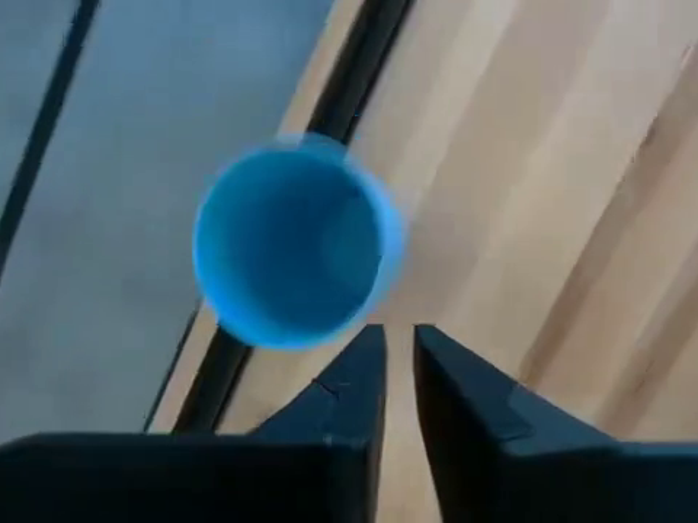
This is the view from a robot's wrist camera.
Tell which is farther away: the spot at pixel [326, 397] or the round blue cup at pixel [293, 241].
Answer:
The round blue cup at pixel [293, 241] is deeper.
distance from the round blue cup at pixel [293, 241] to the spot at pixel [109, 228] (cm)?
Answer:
Estimated: 128.7 centimetres.
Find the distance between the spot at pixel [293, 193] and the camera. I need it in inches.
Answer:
Roughly 9.8 inches.
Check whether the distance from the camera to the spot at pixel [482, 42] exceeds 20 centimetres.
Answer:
yes
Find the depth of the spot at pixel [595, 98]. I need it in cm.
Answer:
Its depth is about 23.6 centimetres.
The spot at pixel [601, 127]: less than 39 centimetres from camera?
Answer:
yes
